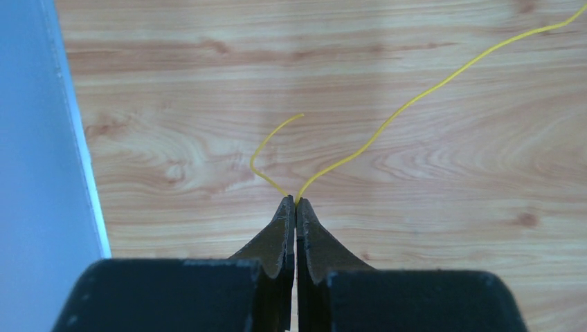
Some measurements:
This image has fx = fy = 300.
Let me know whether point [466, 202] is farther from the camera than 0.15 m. Yes
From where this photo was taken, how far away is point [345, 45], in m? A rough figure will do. Somewhere near 0.21 m.
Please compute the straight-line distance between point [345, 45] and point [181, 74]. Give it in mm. About 120 mm.
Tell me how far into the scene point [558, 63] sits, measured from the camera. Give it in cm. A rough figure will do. Its depth is about 21 cm.
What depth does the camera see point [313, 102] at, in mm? About 220 mm.
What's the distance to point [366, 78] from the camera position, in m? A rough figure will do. Looks like 0.21 m.
